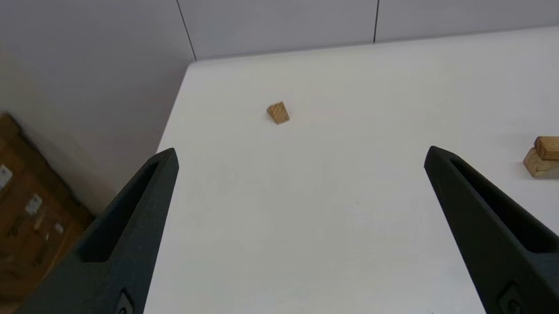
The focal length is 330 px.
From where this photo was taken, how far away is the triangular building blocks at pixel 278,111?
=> 22.3 in
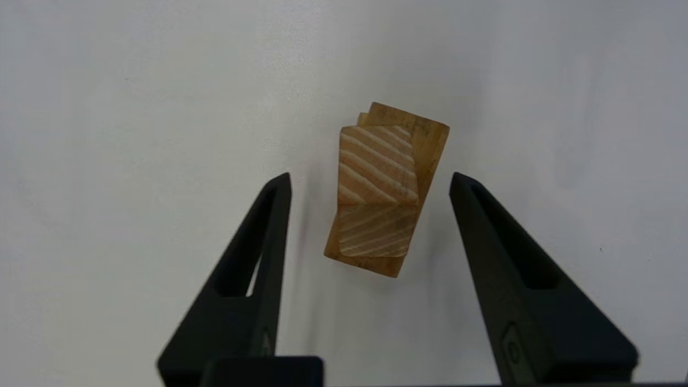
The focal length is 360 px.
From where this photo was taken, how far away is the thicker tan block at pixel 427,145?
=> 5.1 in
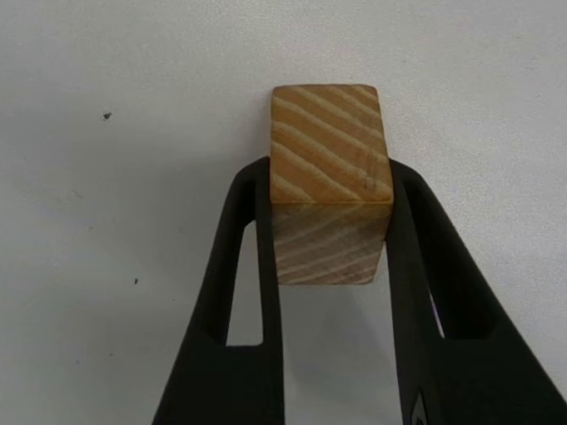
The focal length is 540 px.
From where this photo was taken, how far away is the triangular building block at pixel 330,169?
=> 4.3 in
